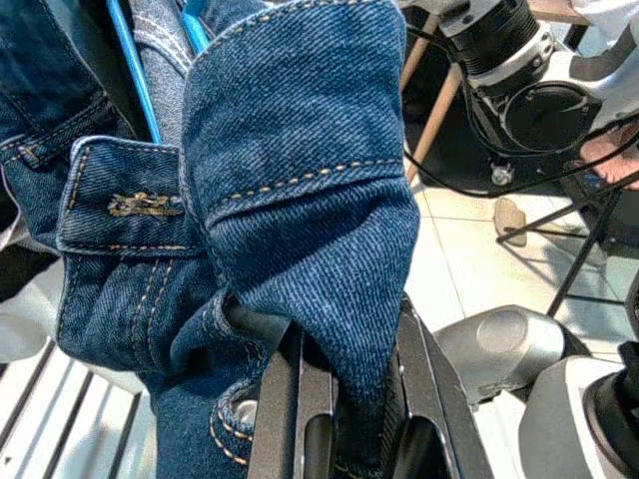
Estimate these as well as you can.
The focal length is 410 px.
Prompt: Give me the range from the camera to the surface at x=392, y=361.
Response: The surface at x=392, y=361 sits about 7.2 centimetres away.

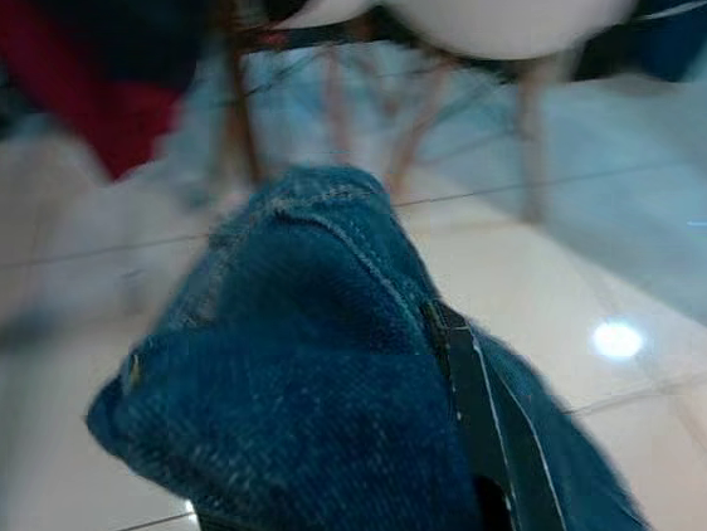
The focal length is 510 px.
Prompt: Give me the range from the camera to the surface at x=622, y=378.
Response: The surface at x=622, y=378 sits about 92.3 centimetres away.

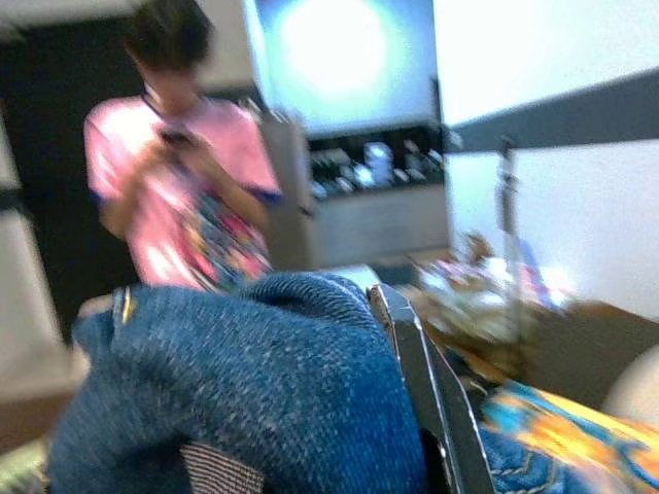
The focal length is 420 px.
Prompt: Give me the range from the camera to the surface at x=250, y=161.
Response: The surface at x=250, y=161 sits about 115.2 centimetres away.

